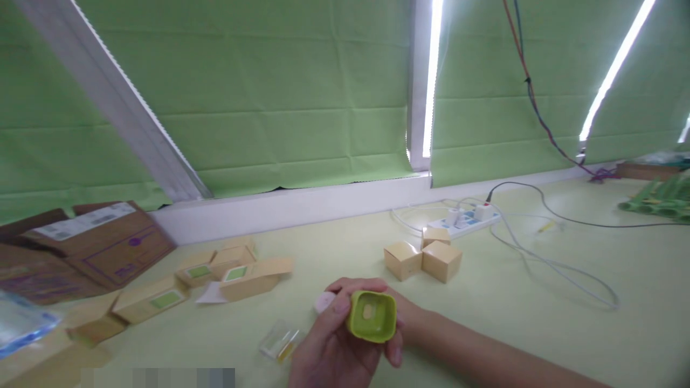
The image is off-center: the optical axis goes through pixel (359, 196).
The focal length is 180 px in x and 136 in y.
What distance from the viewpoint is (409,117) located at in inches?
23.58

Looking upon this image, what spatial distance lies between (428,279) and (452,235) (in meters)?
0.170

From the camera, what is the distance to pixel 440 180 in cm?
63.5

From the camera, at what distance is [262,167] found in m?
0.575

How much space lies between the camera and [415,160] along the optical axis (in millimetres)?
671

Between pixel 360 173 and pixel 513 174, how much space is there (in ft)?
2.011

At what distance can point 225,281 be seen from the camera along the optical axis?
1.021 feet

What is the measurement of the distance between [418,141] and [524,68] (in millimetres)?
396

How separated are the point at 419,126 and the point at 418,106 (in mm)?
78

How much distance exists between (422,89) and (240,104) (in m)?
0.536

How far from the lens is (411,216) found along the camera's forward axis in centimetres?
58.8

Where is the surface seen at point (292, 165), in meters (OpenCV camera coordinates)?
(-0.228, -0.139, 0.593)

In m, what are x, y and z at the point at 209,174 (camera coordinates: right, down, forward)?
(-0.481, -0.091, 0.562)

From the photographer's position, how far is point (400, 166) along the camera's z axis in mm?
688

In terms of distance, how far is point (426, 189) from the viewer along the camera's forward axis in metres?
0.642

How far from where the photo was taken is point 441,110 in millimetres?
549

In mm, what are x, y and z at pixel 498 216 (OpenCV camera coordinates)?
(383, 75, 484)
